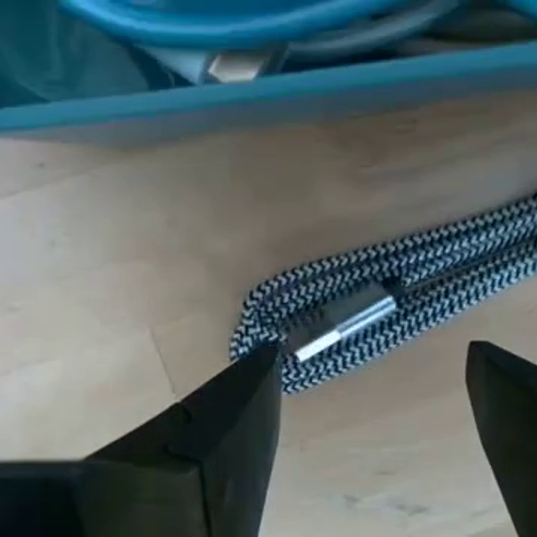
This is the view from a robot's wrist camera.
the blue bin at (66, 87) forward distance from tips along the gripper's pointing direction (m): 0.041
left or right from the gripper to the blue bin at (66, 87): left
